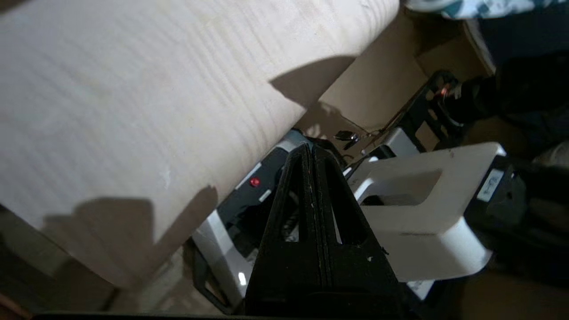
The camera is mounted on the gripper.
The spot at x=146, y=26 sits 0.24 m from the camera.
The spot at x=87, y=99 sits 0.22 m from the camera.
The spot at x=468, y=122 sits 0.62 m from the camera.
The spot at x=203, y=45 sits 0.26 m from the camera.
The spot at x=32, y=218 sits 0.20 m from the camera.
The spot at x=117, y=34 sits 0.23 m from the camera.
